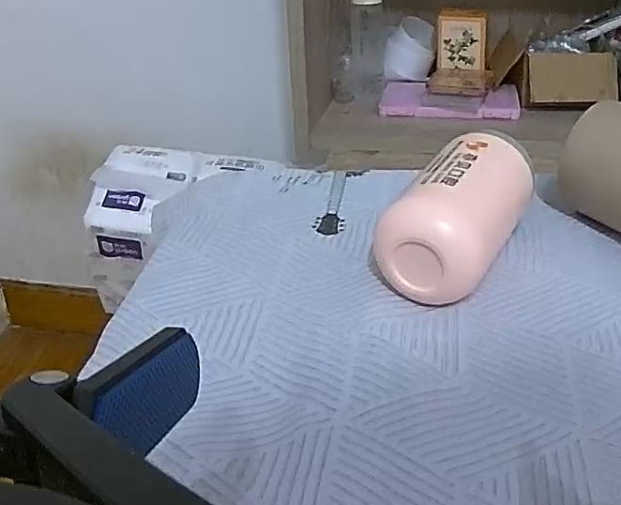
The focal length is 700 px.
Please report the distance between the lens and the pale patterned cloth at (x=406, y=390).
301 mm.

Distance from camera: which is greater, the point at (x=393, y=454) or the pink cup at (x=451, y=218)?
The pink cup at (x=451, y=218).

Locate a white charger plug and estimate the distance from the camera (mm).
No white charger plug in view, so I can't say.

